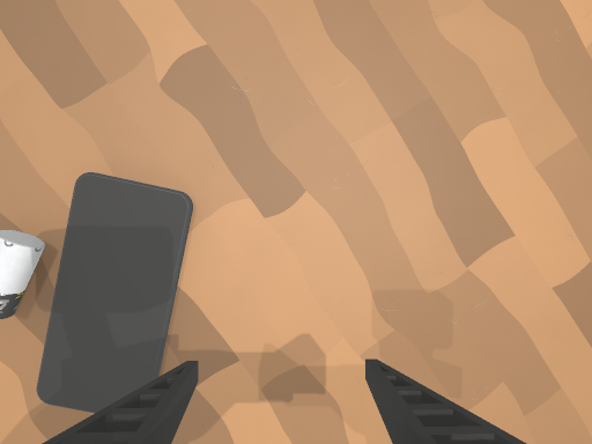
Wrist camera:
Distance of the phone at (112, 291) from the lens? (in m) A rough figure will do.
0.24

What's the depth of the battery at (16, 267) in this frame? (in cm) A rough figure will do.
22

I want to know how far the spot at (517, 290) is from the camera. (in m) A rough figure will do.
0.25

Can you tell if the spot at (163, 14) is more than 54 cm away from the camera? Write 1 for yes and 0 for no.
0

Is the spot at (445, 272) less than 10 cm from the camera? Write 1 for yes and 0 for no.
0

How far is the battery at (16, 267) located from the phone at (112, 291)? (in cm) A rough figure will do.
6

